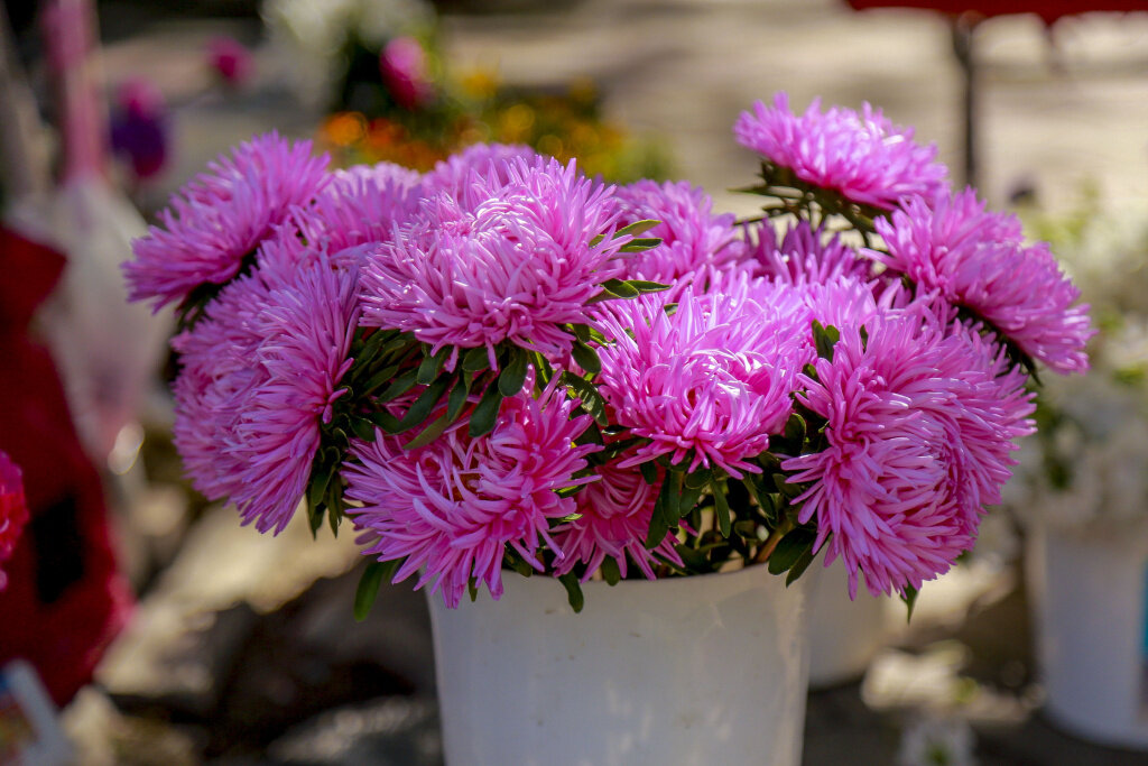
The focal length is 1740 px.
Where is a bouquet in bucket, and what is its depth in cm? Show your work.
Pixel: (608, 356)
Endpoints: (174, 342), (1083, 370)
Apparent size = √((1083 − 174)² + (370 − 342)²) = 909 px
Real size ≈ 40.0 cm
Distance = focal length × real size ÷ apparent size = 1740 × 40.0 ÷ 909 = 76.6 cm
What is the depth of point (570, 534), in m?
0.785
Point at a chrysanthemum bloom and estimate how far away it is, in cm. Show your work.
Pixel: (908, 445)
Endpoints: (855, 592), (943, 329)
Apparent size = √((943 − 855)² + (592 − 329)²) = 277 px
Real size ≈ 12.0 cm
Distance = focal length × real size ÷ apparent size = 1740 × 12.0 ÷ 277 = 75.4 cm
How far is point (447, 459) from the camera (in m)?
0.749
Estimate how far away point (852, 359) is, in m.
0.751
